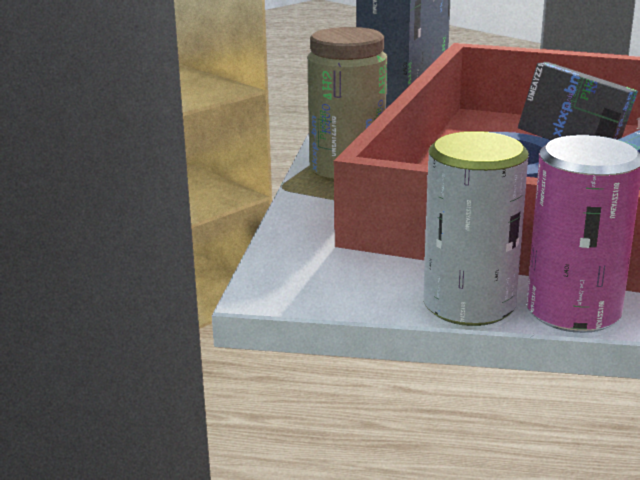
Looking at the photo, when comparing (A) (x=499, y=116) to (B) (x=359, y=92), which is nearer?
(B) (x=359, y=92)

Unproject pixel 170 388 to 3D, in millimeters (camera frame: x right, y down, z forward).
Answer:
(-202, 200, 1302)

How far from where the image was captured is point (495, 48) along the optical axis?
1.07 m

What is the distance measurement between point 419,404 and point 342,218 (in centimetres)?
102.5

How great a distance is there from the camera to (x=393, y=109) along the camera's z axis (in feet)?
2.87

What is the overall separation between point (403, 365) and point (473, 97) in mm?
857

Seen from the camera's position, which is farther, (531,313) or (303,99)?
(303,99)

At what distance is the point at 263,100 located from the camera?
1929 millimetres

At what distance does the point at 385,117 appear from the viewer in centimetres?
85.3

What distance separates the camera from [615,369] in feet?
2.16

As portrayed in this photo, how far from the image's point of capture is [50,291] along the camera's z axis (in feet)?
2.98

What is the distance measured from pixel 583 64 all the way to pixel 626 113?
0.15 m

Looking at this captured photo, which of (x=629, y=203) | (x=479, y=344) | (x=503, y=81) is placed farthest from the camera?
(x=503, y=81)

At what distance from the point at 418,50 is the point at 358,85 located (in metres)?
0.22

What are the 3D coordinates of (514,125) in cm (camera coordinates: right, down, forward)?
(21.2, -12.5, 105.2)

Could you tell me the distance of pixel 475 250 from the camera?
642mm

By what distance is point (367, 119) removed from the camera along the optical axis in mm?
887

